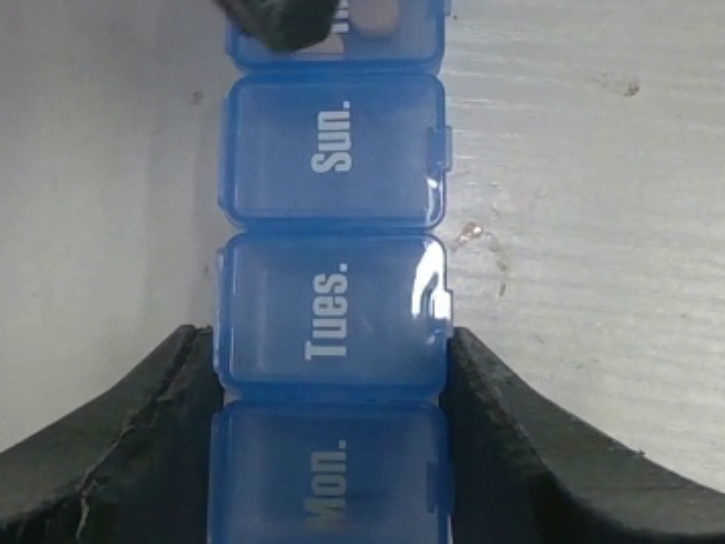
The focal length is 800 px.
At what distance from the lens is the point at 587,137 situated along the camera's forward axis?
0.159 metres

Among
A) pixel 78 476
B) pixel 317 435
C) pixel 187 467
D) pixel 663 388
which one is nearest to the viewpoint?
pixel 78 476

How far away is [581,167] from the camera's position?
0.159m

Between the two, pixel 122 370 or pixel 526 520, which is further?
pixel 122 370

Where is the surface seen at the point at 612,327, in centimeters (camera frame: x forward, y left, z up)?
(15.5, -4.8, -1.1)

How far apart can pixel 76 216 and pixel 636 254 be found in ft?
0.369

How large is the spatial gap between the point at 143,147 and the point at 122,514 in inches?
3.91

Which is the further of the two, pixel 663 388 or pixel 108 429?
pixel 663 388

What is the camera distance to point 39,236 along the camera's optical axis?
161 millimetres

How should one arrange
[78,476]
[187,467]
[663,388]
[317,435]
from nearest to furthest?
[78,476] → [187,467] → [317,435] → [663,388]

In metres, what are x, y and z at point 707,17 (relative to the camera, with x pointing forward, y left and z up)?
(0.161, -0.070, 0.052)

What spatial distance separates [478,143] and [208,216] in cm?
5.6

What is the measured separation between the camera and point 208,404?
128mm

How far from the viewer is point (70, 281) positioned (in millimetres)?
160

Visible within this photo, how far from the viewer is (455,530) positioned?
0.129 m

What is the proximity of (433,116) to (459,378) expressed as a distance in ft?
0.152

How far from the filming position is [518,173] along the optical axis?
0.159m

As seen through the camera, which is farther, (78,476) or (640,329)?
(640,329)

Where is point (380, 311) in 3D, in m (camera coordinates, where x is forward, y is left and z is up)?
(0.134, -0.003, -0.007)

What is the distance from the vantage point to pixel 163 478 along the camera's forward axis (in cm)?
9.8

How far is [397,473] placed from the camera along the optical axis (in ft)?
0.429

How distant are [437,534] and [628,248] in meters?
0.067
